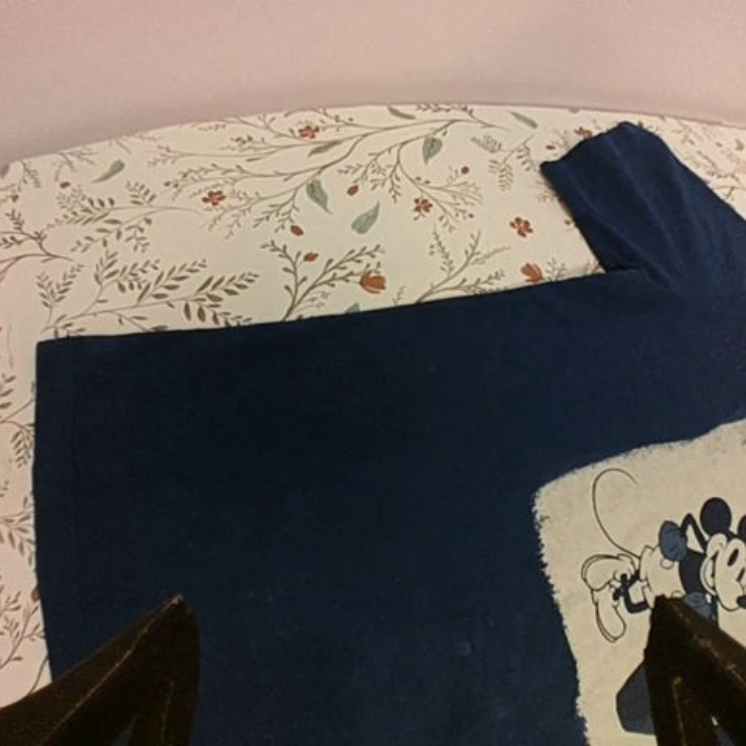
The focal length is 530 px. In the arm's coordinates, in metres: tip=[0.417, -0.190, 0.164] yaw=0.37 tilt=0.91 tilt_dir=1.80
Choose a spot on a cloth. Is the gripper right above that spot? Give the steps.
Cloth: pixel (411, 512)
Where the gripper would land: (367, 617)
Gap right in the image ~ 0.022 m
Gap up in the image ~ 0.054 m
Image right, in the arm's axes = (cos(yaw), sin(yaw)) = (cos(0.37), sin(0.37)) = (0.932, 0.362)
Image up, in the arm's axes = (-sin(yaw), cos(yaw)) = (-0.362, 0.932)
Move = gap right * image right + gap up * image up = 0.022 * (0.932, 0.362) + 0.054 * (-0.362, 0.932) = (0.001, 0.058) m
New position = tip + move = (0.417, -0.190) + (0.001, 0.058) = (0.418, -0.132) m
Distance to move = sqrt(0.001**2 + 0.058**2) = 0.058 m
Lined up (within 0.02 m)? 0.058 >= 0.02, so no
